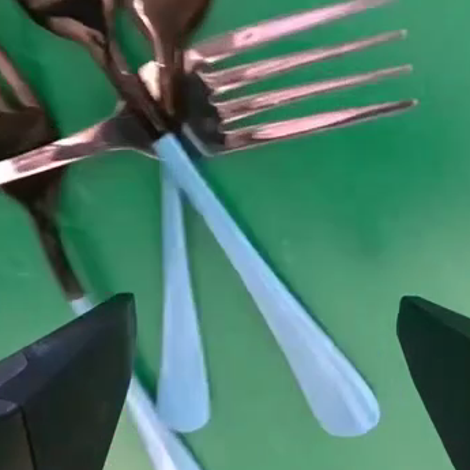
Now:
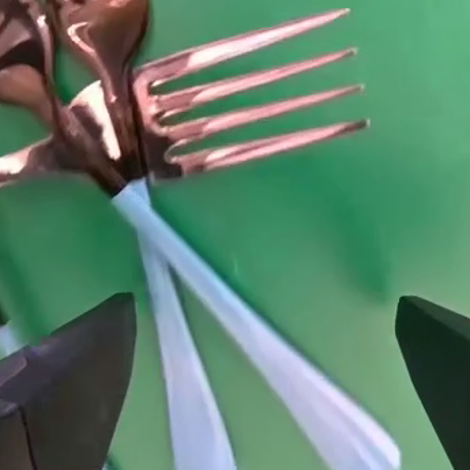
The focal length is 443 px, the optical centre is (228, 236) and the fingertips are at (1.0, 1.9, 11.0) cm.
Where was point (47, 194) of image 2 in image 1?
[114, 168]
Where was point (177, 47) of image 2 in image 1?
[234, 23]
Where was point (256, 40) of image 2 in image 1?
[308, 20]
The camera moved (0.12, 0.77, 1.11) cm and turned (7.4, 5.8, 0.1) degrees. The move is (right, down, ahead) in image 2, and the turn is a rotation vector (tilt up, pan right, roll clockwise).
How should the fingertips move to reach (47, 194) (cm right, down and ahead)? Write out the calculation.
Match in image 1: (114, 168)
Lens distortion: small
Corrected for the turn = (114, 168) rotated by (-7.4, -5.8, -0.1) degrees = (66, 225)
Disparity in y = 225 - 194 = 31 px
Pixels from centre = 225 - 236 = -11 px
Depth = (focal length · move down - pixels from centre · move ahead) / disparity = (443 · 0.77 - (-11) · 1.11) / 31 = (341.11 - (-12.21)) / 31 = 353.32 / 31 = 11.4 cm
Right of the camera = (x - centre x) · depth / focal length = (47 - 228) · 11.4 / 443 = -4.7 cm
Down from the camera = (y - centre y) · depth / focal length = (194 - 236) · 11.4 / 443 = -1.1 cm
From the fingertips = (right, down, depth) - fingertips = (-4.7, -1.1, 11.4) - (1.0, 1.9, 11.0) = (-5.7, -3.0, 0.4) cm
Is that point where the fingertips would close? no
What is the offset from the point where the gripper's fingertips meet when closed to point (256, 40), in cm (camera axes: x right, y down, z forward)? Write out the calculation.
Match in image 1: (308, 20)
Lens distortion: small
Corrected for the turn = (308, 20) rotated by (-7.4, -5.8, -0.1) degrees = (259, 89)
Disparity in y = 89 - 40 = 49 px
Pixels from centre = 89 - 236 = -147 px
Depth = (focal length · move down - pixels from centre · move ahead) / disparity = (443 · 0.77 - (-147) · 1.11) / 49 = (341.11 - (-163.17)) / 49 = 504.28 / 49 = 10.3 cm
Right of the camera = (x - centre x) · depth / focal length = (256 - 228) · 10.3 / 443 = 0.7 cm
Down from the camera = (y - centre y) · depth / focal length = (40 - 236) · 10.3 / 443 = -4.6 cm
From the fingertips = (right, down, depth) - fingertips = (0.7, -4.6, 10.3) - (1.0, 1.9, 11.0) = (-0.3, -6.5, -0.7) cm
Is that point where the fingertips would close? no
